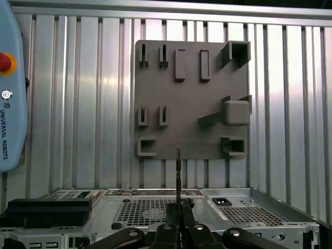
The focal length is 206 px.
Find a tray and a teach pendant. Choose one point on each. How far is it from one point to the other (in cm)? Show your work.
Tray: at (192, 104), depth ~ 37.4 cm
Teach pendant: at (10, 88), depth ~ 32.5 cm
Difference in the image plane ~ 29.8 cm
Depth difference = 37.4 - 32.5 = 4.9 cm
Distance = sqrt(difference in the image plane**2 + depth difference**2) = sqrt(29.8**2 + 4.9**2) = 30.2 cm
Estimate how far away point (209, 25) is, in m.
0.39
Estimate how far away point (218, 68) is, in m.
0.38
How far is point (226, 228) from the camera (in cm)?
20.7
